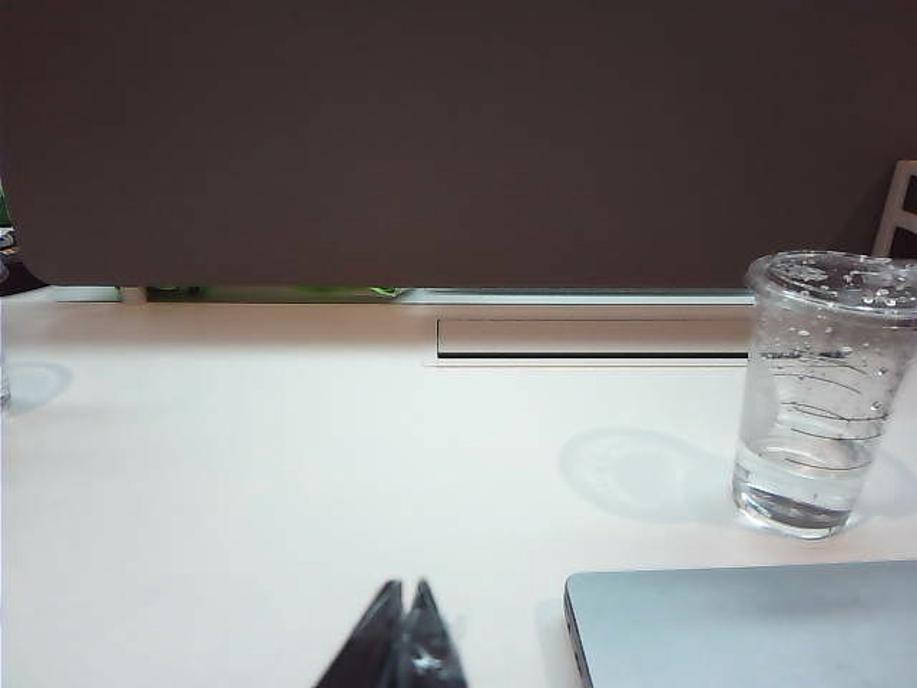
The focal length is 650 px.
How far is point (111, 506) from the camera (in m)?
0.385
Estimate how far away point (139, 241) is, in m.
0.656
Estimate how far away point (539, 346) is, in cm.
60.8
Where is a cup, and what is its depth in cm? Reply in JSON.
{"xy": [836, 314], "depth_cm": 30.9}
